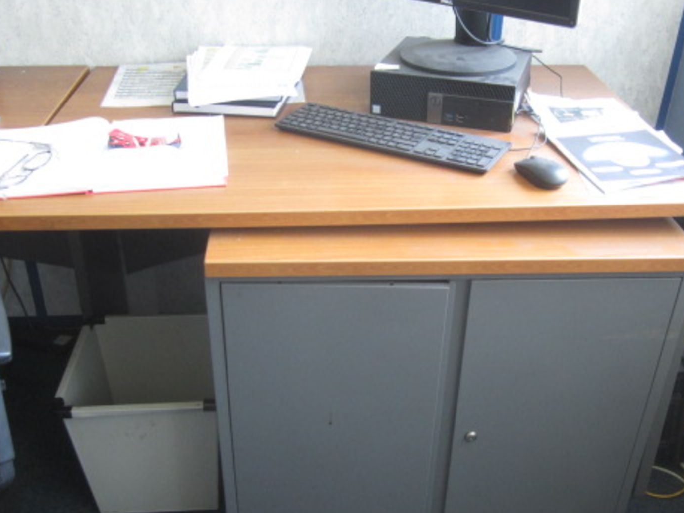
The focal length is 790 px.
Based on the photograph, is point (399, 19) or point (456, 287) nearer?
point (456, 287)

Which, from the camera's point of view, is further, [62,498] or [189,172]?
[62,498]

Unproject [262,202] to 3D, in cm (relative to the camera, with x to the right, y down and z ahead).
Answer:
(-12, -8, 124)

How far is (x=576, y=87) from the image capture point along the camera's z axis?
1.72 meters

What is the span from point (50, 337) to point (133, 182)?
104 centimetres

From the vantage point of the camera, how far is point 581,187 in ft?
4.19

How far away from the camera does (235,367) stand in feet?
4.21

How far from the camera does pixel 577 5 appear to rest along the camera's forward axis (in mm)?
1364

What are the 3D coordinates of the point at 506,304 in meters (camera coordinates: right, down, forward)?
(0.26, 0.08, 1.23)

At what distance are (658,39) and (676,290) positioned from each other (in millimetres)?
865

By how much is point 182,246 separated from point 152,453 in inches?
23.1

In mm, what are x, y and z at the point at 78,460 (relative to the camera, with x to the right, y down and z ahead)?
(-561, 436, 1712)

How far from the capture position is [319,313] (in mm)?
1237

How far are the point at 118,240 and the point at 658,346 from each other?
1.21 metres

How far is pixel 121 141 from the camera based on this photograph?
4.61 ft

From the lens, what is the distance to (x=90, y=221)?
1.21m

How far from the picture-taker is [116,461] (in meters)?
1.59

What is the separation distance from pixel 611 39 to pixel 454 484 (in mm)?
1111

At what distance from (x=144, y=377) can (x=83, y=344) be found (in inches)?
7.8

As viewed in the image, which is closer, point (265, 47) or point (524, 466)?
point (524, 466)

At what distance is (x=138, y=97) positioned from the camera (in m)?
1.64
